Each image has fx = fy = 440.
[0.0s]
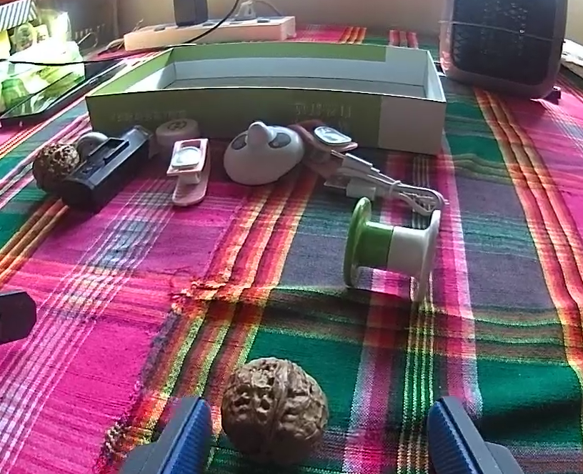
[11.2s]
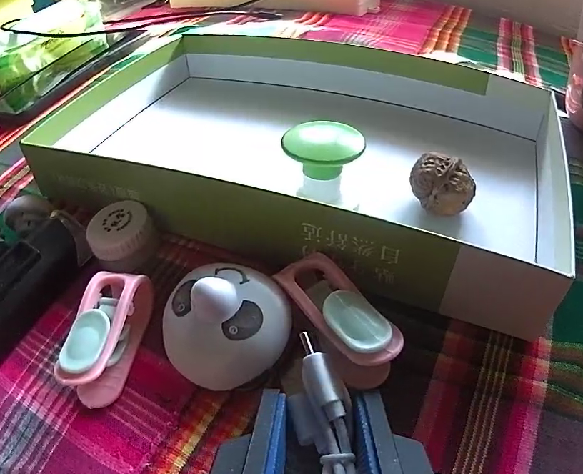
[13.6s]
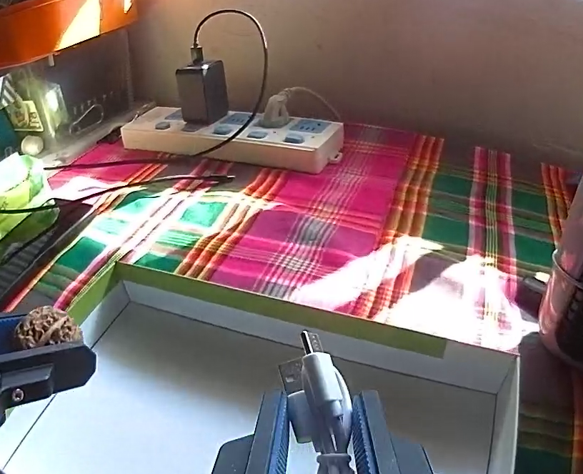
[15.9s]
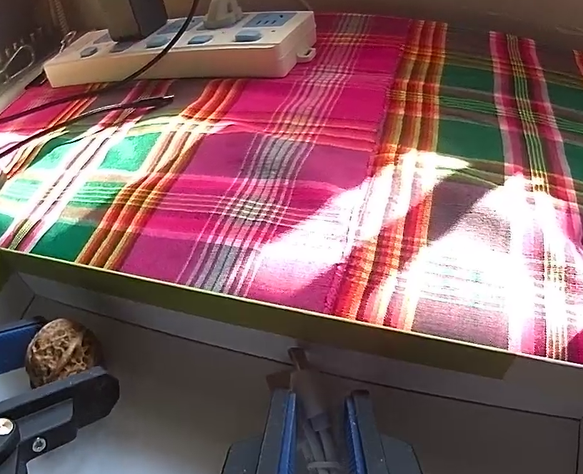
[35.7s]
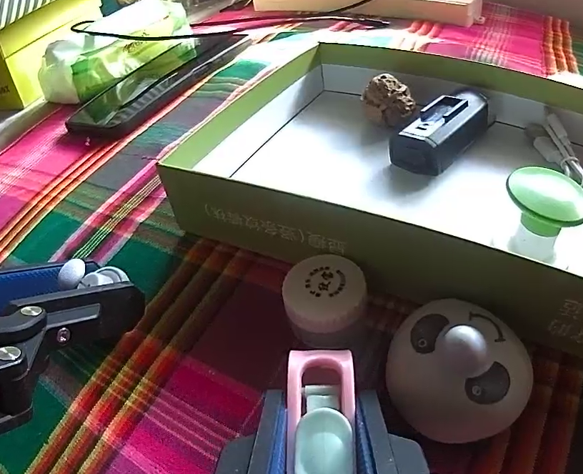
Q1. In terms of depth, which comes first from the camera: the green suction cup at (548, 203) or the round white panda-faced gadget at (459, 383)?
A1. The round white panda-faced gadget.

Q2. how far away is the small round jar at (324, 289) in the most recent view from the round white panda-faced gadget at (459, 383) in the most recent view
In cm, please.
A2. 5.0 centimeters.

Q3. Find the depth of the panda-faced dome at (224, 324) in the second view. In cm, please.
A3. 12.6 centimeters.

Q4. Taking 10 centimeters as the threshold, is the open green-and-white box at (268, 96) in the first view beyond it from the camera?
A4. Yes.

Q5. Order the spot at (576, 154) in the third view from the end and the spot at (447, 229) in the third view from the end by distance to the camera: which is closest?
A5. The spot at (447, 229) in the third view from the end.

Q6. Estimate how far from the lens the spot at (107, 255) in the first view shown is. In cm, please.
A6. 19.0 centimeters.

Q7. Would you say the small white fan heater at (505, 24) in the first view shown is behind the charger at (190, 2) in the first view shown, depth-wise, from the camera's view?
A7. No.

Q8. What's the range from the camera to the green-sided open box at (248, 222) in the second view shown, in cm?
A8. 15.4 centimeters.

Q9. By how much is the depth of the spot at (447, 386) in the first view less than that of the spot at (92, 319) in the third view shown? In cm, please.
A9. 12.0 centimeters.

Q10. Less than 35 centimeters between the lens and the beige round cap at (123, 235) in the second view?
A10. Yes.

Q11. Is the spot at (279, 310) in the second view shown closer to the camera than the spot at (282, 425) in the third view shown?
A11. No.

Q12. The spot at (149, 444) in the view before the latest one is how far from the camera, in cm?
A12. 13.3 centimeters.

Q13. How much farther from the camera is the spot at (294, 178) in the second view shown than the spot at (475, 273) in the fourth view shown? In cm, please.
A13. 4.1 centimeters.

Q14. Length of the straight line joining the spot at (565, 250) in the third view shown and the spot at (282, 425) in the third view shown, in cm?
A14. 18.2 centimeters.

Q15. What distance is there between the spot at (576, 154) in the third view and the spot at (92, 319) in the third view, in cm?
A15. 51.4 centimeters.

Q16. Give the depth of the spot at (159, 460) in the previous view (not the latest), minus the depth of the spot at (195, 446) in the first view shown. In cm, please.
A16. 3.2 centimeters.

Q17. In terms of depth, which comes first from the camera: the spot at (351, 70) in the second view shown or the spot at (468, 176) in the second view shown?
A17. The spot at (468, 176) in the second view shown.

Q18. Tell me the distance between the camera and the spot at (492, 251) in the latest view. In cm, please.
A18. 11.3 centimeters.

